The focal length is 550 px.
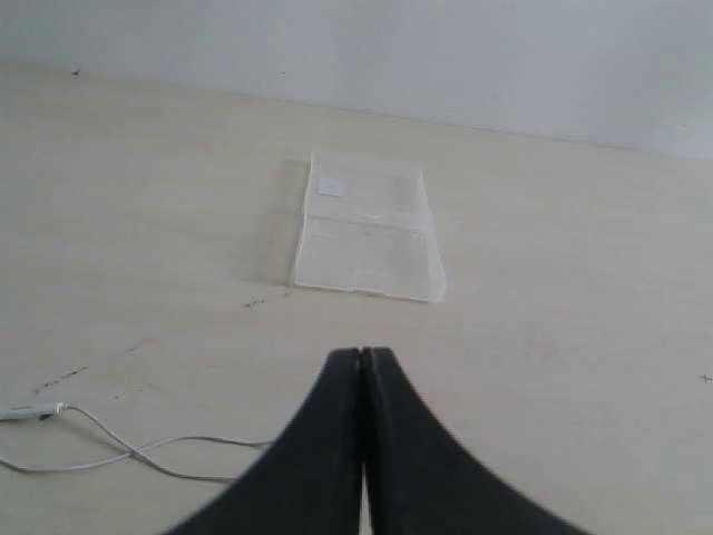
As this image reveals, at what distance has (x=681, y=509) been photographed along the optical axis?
300 mm

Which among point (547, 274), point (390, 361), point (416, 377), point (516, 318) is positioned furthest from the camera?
point (547, 274)

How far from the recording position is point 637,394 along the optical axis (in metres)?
0.365

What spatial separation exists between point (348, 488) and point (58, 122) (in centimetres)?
56.1

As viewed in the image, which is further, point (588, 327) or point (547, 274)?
point (547, 274)

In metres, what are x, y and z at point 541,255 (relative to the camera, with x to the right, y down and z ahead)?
(0.164, 0.012, 0.480)

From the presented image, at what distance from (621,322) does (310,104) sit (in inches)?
16.61

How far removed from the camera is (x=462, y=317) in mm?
398

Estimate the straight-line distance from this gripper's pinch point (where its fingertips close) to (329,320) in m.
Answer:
0.256

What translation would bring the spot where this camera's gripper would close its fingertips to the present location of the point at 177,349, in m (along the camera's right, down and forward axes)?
(-0.109, 0.033, 0.213)

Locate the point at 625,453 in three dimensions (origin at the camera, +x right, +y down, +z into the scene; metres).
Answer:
(0.159, 0.124, 0.326)

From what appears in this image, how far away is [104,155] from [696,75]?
65.8 centimetres

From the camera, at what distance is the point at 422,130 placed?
0.657 m

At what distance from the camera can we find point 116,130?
53.7 centimetres

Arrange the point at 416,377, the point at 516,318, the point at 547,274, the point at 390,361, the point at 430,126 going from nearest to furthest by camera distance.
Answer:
the point at 390,361
the point at 416,377
the point at 516,318
the point at 547,274
the point at 430,126

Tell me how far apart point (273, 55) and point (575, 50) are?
0.345 m

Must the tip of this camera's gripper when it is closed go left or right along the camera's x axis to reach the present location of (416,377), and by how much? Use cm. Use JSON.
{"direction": "right", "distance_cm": 3.7}

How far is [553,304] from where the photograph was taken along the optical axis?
0.427 meters

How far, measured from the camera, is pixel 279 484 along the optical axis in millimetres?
69

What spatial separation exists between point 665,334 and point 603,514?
0.592 feet

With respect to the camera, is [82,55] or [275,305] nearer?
[275,305]

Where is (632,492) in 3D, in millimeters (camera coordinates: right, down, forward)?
(153, 138, 305)

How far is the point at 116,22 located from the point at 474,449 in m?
0.565

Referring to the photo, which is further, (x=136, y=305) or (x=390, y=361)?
(x=136, y=305)

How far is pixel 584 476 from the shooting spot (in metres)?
0.308

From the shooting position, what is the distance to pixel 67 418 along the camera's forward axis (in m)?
0.286

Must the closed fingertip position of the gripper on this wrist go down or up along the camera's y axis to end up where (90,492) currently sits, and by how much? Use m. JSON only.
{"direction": "down", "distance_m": 0.085}
